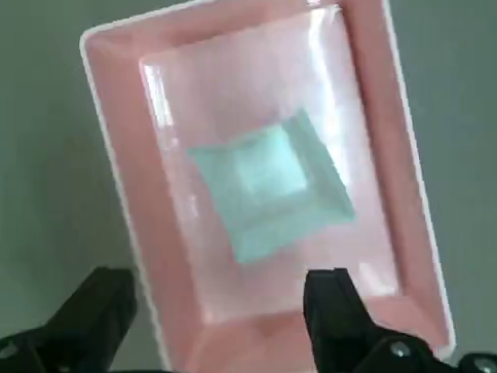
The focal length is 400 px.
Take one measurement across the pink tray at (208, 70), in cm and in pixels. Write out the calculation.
True span ≈ 23.6 cm
Opposite edges: (123, 211), (416, 152)
Apparent span = √((416 - 123)² + (211 - 152)²) = 299 px
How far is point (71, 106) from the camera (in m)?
0.427
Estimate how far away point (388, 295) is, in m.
0.410
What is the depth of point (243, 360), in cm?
36.4
